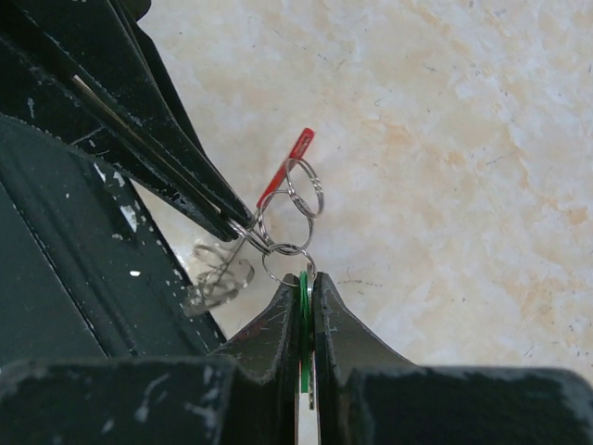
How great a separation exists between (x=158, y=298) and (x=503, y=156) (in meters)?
0.271

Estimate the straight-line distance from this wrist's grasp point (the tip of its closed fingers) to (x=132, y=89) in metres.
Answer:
0.086

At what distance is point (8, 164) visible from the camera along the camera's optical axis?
256mm

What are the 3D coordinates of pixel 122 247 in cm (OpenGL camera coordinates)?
(-11.0, -1.6, -26.2)

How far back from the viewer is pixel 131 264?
0.858 feet

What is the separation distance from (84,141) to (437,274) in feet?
0.816

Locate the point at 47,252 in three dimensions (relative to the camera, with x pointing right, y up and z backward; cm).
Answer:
(-15.3, -1.9, -25.4)

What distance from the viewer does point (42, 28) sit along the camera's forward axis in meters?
0.086

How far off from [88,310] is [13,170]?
0.098 m

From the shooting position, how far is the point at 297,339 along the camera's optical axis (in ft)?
0.320

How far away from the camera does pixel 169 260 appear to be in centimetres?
26.6

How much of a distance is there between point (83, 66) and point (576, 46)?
38.0 cm

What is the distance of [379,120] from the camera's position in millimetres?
292

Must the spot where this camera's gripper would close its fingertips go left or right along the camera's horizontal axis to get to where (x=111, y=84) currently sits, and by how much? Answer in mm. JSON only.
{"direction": "left", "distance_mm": 49}

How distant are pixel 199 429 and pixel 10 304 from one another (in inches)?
10.67

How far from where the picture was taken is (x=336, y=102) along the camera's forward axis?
0.950 feet

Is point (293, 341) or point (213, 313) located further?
point (213, 313)

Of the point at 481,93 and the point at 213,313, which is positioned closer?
the point at 213,313

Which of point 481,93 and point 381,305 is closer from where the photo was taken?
point 381,305

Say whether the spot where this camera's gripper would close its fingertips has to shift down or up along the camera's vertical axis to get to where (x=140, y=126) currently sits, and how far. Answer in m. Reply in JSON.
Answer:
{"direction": "up", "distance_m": 0.046}

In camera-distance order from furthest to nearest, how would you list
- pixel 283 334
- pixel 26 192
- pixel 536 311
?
pixel 536 311
pixel 26 192
pixel 283 334

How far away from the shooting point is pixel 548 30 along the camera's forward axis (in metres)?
0.318

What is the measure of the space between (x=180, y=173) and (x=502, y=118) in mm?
280

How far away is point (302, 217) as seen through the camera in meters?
0.279

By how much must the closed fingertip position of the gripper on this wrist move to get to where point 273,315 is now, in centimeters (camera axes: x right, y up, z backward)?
(-1.1, -0.2, 4.8)

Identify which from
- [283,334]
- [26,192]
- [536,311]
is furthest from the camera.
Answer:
[536,311]

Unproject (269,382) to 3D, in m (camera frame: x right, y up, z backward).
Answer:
(-0.003, -0.016, -0.039)
